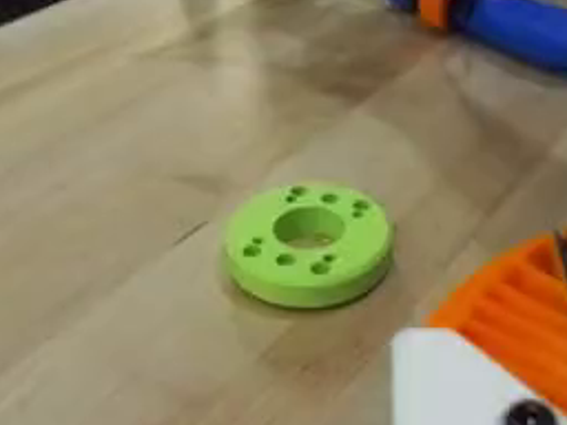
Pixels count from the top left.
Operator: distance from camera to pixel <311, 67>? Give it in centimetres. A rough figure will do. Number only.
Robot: 63
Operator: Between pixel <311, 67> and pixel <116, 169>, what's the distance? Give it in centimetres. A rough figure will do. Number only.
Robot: 18
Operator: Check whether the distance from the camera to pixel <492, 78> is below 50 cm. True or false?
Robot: False.
